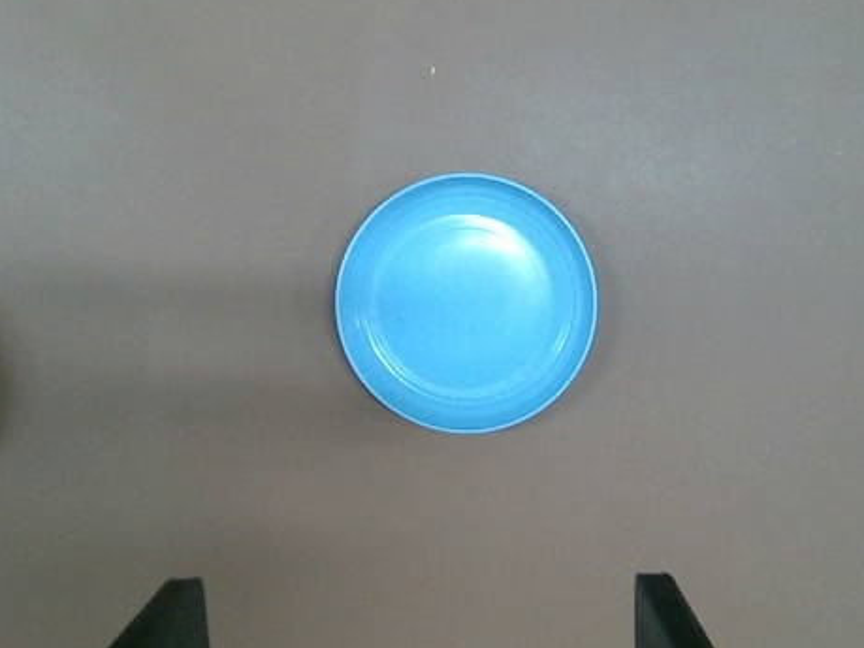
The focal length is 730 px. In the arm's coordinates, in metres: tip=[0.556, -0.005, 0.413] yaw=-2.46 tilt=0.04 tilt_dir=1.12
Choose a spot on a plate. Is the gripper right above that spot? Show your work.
Plate: at (467, 292)
Going straight down, the gripper lands at: (470, 329)
Offset right in the picture ≈ -0.002 m
Offset up in the picture ≈ 0.028 m
Picture right, in the arm's axes = (cos(yaw), sin(yaw)) = (cos(-2.46), sin(-2.46)) = (-0.777, -0.630)
Picture up, in the arm's axes = (-sin(yaw), cos(yaw)) = (0.630, -0.777)
Move = offset right × picture right + offset up × picture up = -0.002 × (-0.777, -0.630) + 0.028 × (0.630, -0.777) = (0.019, -0.020) m
New position = tip + move = (0.556, -0.005) + (0.019, -0.020) = (0.575, -0.025) m
Length of the move = √(0.019² + (-0.020)²) = 0.028 m
Lined up (within 0.02 m)? 0.028 ≥ 0.02, so no
